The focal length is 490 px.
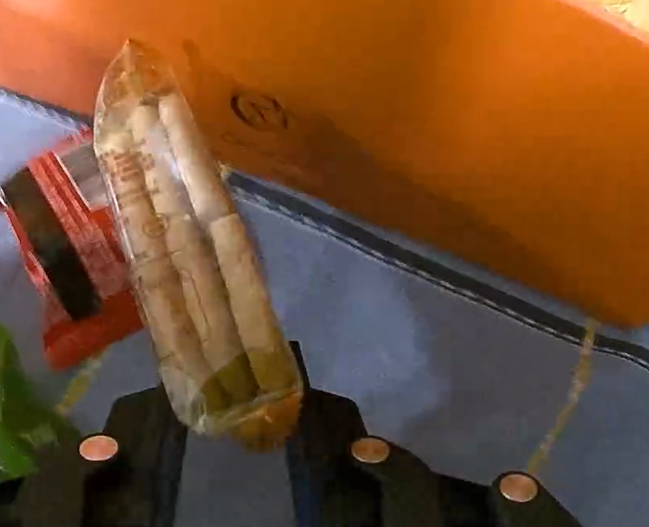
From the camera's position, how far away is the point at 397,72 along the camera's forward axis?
10.0 centimetres

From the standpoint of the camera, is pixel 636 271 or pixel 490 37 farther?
pixel 636 271

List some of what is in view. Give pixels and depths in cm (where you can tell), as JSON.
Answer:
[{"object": "clear wafer pack", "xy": [194, 263]}, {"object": "orange box", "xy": [394, 71], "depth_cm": 10.0}]

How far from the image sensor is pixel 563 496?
6.05 inches

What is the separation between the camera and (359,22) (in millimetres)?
91

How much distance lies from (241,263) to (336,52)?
50 millimetres

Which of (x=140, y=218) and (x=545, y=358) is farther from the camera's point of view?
(x=545, y=358)

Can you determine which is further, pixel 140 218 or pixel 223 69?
pixel 223 69

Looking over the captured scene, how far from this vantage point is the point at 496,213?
0.444 ft

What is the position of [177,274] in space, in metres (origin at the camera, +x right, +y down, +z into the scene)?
(-0.027, 0.002, 0.089)

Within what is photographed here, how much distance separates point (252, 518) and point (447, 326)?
0.091 metres

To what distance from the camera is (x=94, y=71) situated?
0.146 m

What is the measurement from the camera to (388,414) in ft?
0.518

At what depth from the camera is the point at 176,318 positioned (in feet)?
0.283

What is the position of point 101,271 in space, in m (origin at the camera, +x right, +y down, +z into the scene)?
(-0.070, 0.003, 0.146)

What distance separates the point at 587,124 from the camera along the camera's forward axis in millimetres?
89

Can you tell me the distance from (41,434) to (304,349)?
0.095 meters
